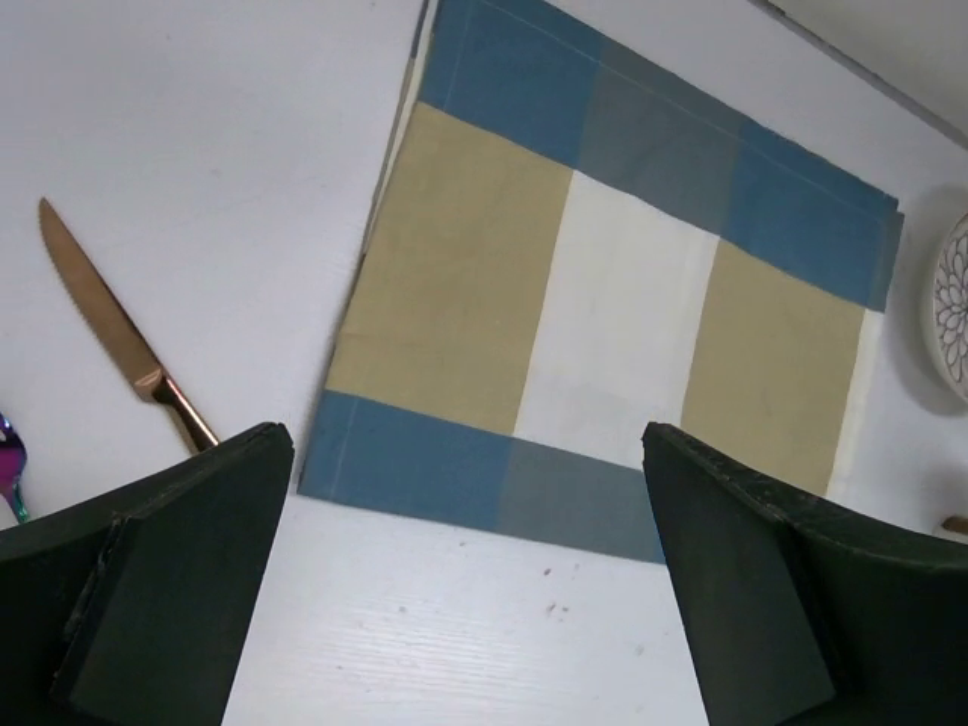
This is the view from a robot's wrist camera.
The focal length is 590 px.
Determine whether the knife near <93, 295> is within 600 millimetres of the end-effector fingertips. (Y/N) Y
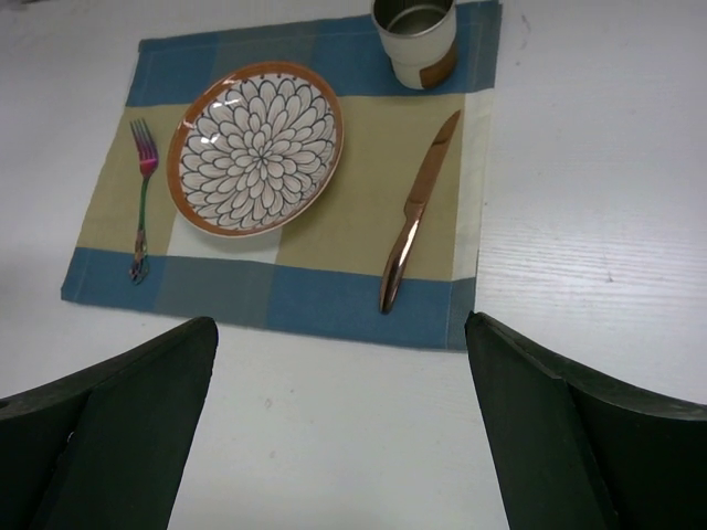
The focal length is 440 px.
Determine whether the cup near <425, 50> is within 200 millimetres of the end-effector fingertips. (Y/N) N
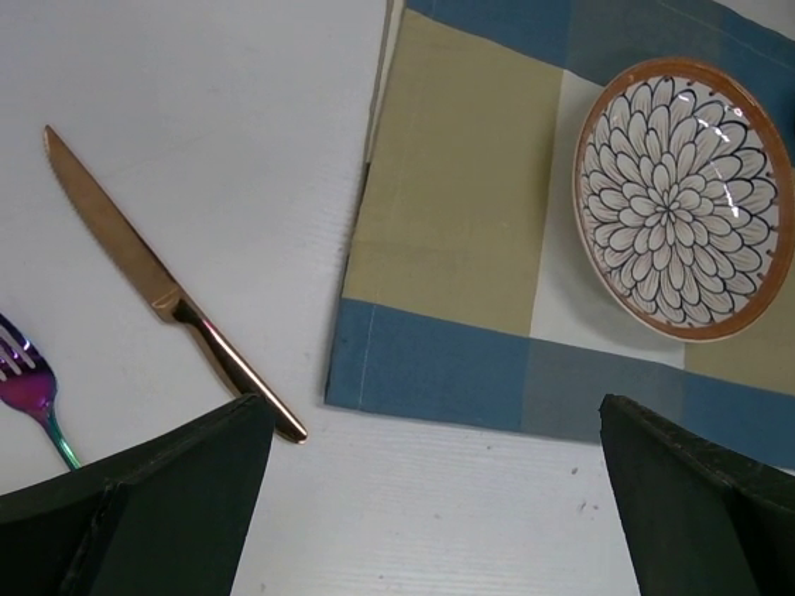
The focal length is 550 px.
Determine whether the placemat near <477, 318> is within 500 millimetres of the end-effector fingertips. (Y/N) Y
